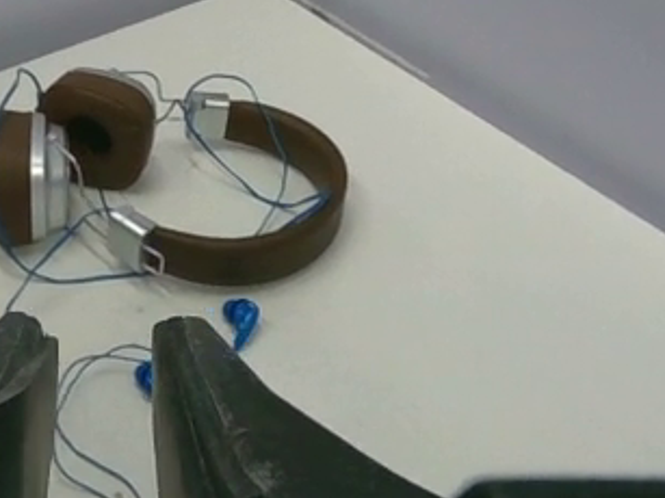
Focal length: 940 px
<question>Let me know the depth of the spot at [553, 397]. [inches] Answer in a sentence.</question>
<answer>I'd say 19.6 inches.</answer>
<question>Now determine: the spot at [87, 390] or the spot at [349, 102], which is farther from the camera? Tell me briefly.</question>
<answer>The spot at [349, 102].</answer>
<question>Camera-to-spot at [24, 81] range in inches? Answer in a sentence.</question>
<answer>The camera is 27.3 inches from the spot at [24, 81].</answer>
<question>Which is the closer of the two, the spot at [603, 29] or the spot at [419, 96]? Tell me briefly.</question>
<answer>Closer: the spot at [603, 29]</answer>
